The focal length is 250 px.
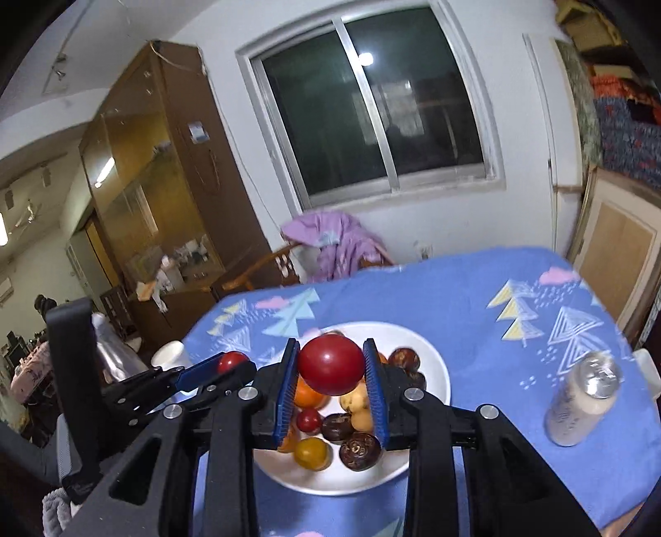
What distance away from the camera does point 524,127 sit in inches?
30.82

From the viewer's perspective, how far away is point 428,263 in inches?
20.44

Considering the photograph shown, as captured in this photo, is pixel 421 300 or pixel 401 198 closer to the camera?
pixel 421 300

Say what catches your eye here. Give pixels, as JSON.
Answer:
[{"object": "white can", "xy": [583, 401]}]

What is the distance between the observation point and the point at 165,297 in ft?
4.007

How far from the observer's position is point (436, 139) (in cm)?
109.6

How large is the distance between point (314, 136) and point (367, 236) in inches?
29.68

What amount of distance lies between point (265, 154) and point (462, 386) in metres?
1.394

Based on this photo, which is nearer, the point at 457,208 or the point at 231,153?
the point at 457,208

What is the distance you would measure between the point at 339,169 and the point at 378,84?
54.8 cm

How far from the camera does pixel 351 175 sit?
4.458 feet

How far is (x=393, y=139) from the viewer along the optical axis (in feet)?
3.800

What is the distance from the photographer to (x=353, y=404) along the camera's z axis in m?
0.251

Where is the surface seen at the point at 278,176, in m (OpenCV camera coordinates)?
(-0.300, -0.588, 1.319)

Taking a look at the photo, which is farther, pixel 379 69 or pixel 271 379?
pixel 379 69

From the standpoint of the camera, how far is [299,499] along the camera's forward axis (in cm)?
19.7

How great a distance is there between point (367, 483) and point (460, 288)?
13.89 inches

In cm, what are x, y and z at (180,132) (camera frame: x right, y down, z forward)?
(-72.5, -71.3, 89.9)
